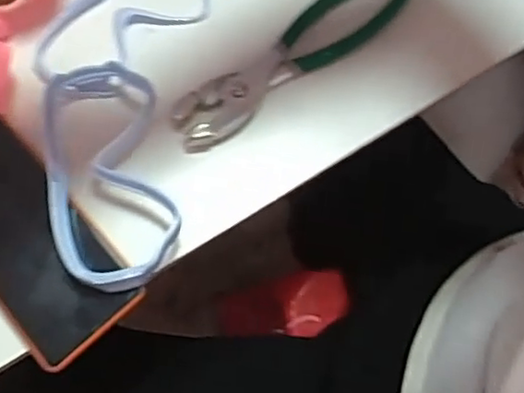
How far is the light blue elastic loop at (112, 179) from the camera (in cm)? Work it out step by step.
Edges: (83, 67), (131, 290)
Real size ≈ 14.7 cm
Size in pixels = √((131 - 83)² + (290 - 67)²) = 228 px
Focal length ≈ 630 px
Depth = focal length × real size / size in pixels = 630 × 14.7 / 228 = 40.6 cm
